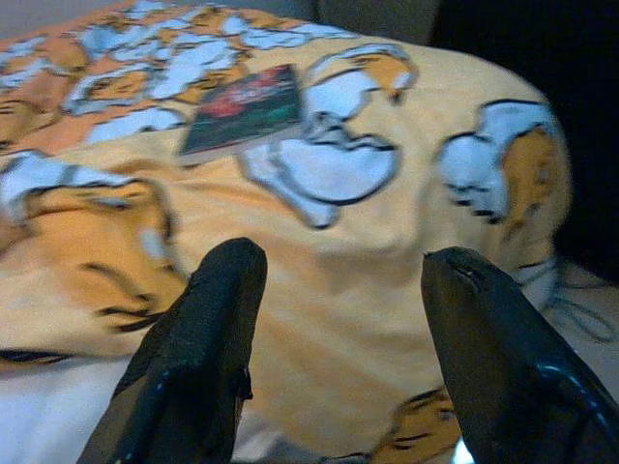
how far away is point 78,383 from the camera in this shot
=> 272 millimetres
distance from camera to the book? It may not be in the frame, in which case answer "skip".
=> 460 millimetres
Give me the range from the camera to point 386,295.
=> 342 millimetres
